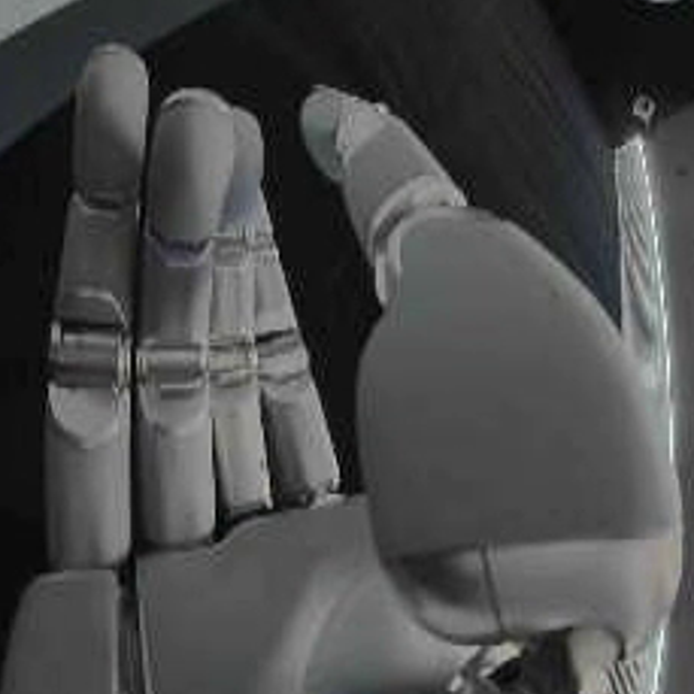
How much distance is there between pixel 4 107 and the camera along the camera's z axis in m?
0.179

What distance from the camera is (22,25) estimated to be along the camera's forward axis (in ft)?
0.440

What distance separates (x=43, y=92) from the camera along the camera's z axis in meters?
0.204

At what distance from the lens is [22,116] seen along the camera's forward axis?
0.656ft

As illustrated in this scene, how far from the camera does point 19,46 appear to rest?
0.158m
